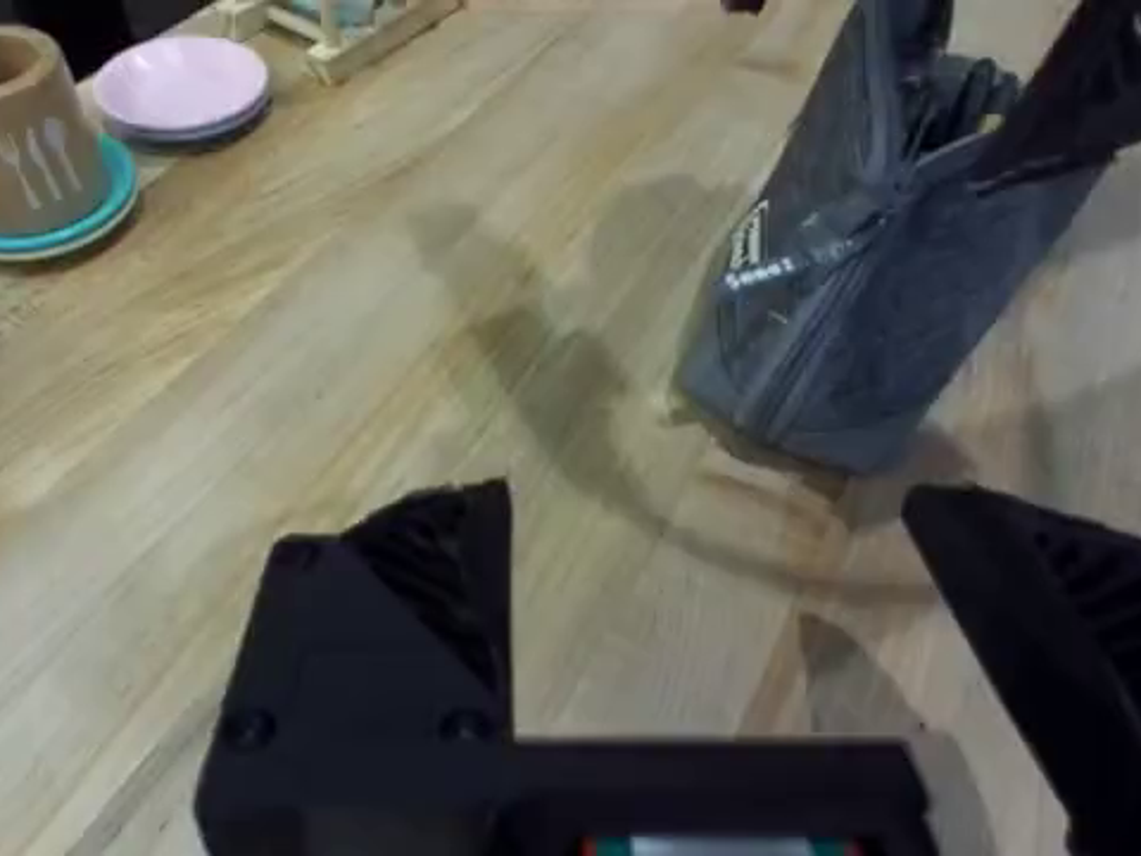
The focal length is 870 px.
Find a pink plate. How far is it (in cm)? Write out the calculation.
Location: (184, 82)
Endpoints: (96, 83), (267, 83)
Apparent span = 267 - 96 = 171 px
Actual span ≈ 7.9 cm
Depth = focal length × actual span / apparent span = 870 × 7.9 / 171 = 40.2 cm
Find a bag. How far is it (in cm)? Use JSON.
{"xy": [904, 224], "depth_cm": 26.1}
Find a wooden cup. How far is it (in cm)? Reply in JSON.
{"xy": [5, 139], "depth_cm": 31.2}
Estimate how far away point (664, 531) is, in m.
0.285
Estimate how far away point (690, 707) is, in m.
0.250
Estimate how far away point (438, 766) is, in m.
0.098
